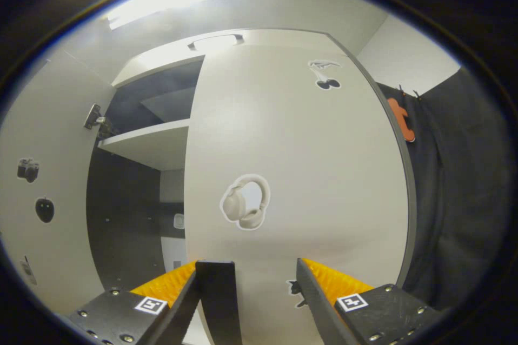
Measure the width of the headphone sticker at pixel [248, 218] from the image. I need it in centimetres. ~4.2cm
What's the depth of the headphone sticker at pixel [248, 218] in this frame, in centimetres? ~15.4cm
